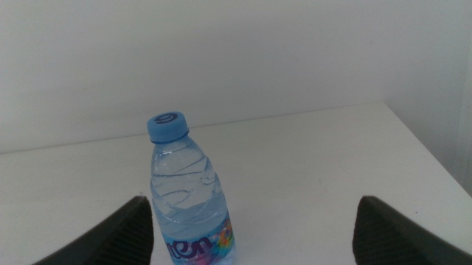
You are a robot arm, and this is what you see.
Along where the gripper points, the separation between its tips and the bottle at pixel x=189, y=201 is 14.3 cm.
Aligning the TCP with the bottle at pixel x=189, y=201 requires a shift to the left.
